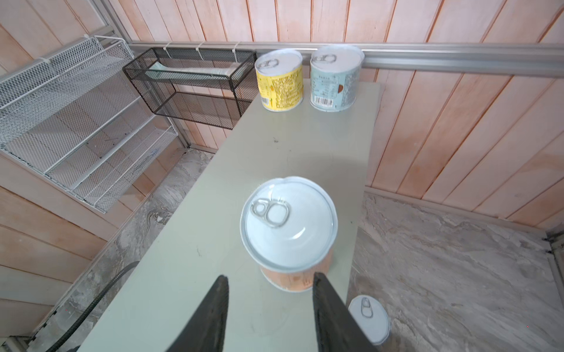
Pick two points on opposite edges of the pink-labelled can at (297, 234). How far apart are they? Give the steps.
Physical span ≈ 7.1 cm
Endpoints: (240, 222), (333, 242)
Apparent span = sqrt((333 - 240)^2 + (242 - 222)^2) = 95 px
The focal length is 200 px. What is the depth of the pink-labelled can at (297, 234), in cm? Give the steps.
Distance from the camera = focal length * physical span / apparent span = 200 * 7.1 / 95 = 14.9 cm
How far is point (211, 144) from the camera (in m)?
0.85
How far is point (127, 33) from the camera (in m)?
0.60
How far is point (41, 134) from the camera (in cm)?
50.0
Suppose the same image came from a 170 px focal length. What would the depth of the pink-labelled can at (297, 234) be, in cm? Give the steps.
Distance from the camera = focal length * physical span / apparent span = 170 * 7.1 / 95 = 12.7 cm
